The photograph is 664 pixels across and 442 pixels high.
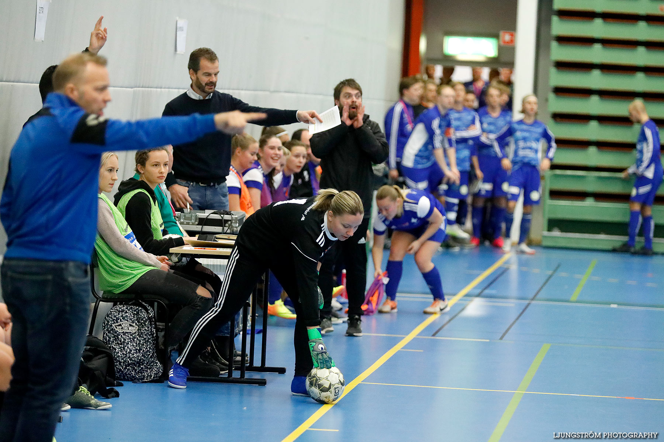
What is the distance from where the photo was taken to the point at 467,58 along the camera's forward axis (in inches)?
1233

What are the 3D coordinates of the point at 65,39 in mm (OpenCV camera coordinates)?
(-1822, -1246, 10926)

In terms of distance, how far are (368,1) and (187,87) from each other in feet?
34.6

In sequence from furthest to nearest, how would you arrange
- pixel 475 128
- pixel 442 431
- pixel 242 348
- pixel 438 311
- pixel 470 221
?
1. pixel 470 221
2. pixel 475 128
3. pixel 438 311
4. pixel 242 348
5. pixel 442 431

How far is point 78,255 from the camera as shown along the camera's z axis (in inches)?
239

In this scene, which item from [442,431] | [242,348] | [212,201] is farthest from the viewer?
[212,201]

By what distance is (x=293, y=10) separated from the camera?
1932cm

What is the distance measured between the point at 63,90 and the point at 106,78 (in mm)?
190

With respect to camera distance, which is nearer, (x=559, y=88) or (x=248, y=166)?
(x=248, y=166)

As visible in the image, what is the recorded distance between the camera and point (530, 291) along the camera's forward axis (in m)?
18.0

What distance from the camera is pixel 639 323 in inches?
592

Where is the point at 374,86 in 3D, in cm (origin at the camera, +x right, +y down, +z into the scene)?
(67, -214, 2537)

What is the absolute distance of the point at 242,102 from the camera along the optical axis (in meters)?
12.3

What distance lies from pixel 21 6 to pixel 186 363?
246 centimetres

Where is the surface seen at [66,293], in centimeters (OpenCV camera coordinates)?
(-99, 27, 598)

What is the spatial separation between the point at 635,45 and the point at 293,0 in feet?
30.9

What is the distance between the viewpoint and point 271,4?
18.1 m

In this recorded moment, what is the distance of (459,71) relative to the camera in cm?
3212

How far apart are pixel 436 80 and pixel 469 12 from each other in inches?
59.1

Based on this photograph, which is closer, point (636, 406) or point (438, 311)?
point (636, 406)

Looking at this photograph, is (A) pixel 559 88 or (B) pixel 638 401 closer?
(B) pixel 638 401

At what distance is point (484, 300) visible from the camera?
56.0 feet

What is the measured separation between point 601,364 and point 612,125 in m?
15.2
